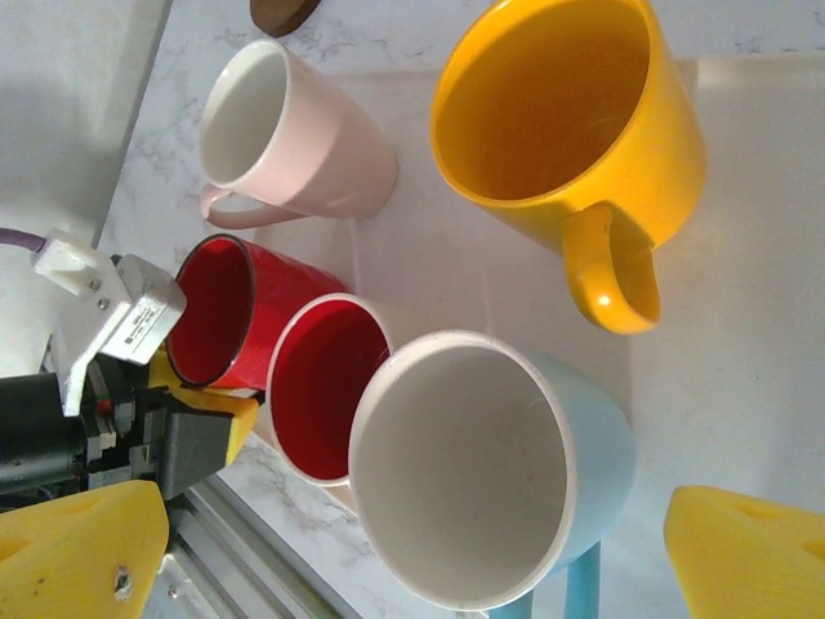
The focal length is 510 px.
Q1. After the red cup located at (215, 341) and the yellow cup located at (565, 128) trade places, the red cup located at (215, 341) ends up on which side of where it started in the image, left or right?
A1. right

Q2. Is the claim 'the yellow cup located at (565, 128) is not on the left side of the photo' correct?
A2. yes

Q3. Suppose a robot drags the red cup located at (215, 341) a little to the left. Relative to the image, is that away from the centre or toward the centre?
A3. away from the centre

Q4. Which way should the tray located at (717, 390) slide to reach the nearer side edge of the photo, right or left?
A4. right

